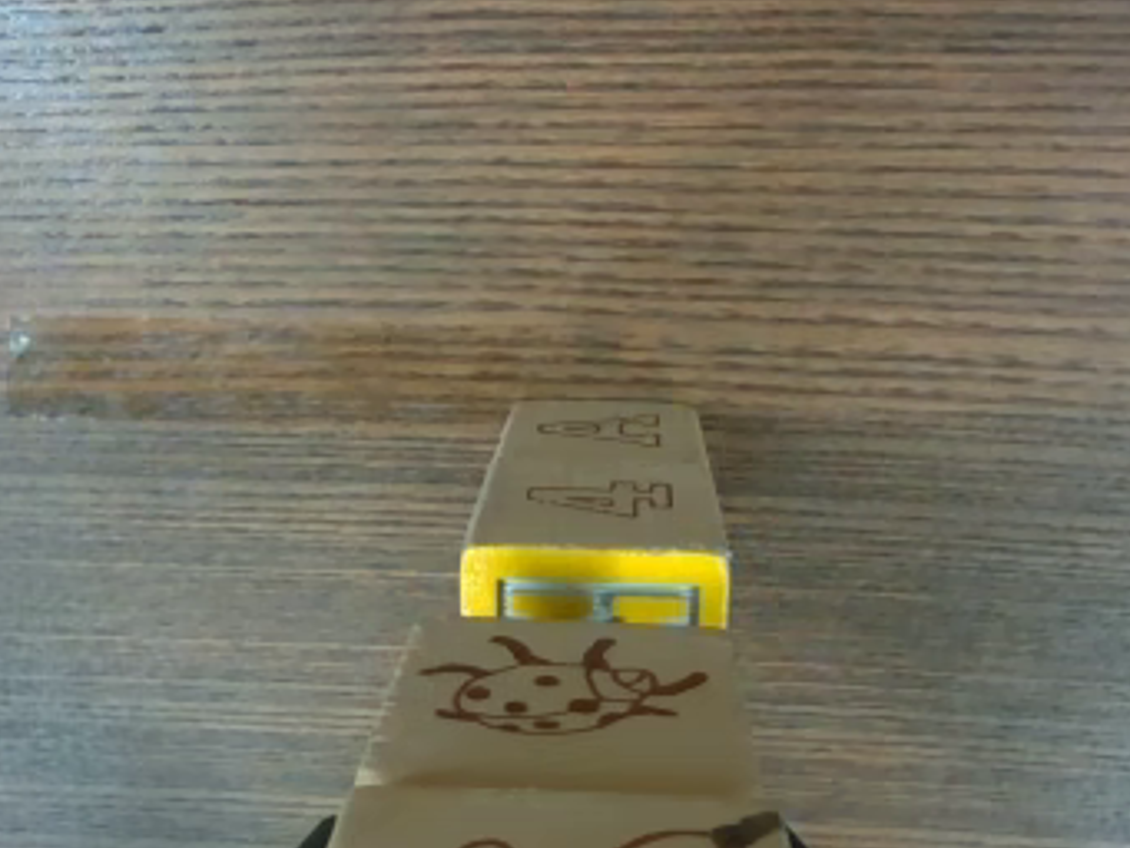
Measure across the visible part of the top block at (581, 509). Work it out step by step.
Real span: about 2.8 cm
Endpoints: (478, 505), (719, 516)
Apparent span = sqrt((719 - 478)^2 + (516 - 505)^2) = 241 px
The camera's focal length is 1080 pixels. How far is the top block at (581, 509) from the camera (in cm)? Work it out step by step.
Depth = focal length * real span / apparent span = 1080 * 2.8 / 241 = 12.5 cm
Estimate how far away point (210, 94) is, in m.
0.16
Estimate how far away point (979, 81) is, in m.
0.15
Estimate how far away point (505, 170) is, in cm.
16.3
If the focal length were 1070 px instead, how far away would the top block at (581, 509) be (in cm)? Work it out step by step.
Depth = focal length * real span / apparent span = 1070 * 2.8 / 241 = 12.4 cm
